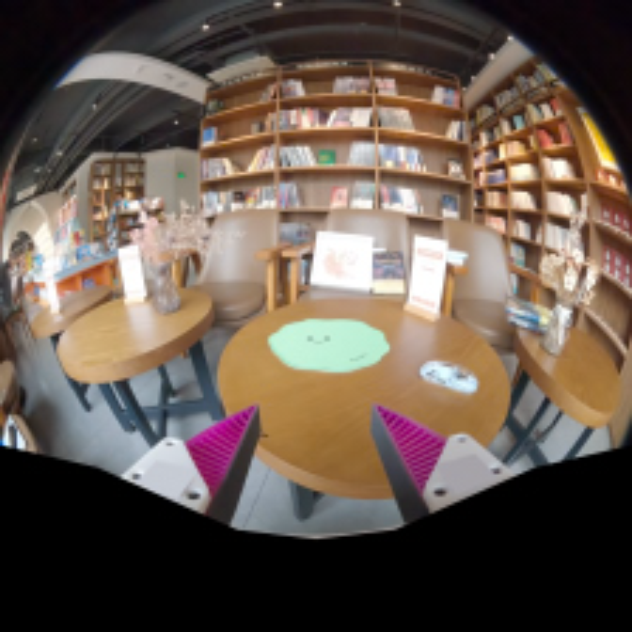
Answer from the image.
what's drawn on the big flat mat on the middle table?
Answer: a simple smiley face
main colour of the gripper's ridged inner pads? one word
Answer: magenta
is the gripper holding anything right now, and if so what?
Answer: No, the jaws are open and empty.
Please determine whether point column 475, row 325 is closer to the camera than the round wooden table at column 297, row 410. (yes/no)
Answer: no
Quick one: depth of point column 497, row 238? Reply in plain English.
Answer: Depth: 109 centimeters.
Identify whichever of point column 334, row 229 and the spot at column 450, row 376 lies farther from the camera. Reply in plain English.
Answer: Point column 334, row 229 is the farther one.
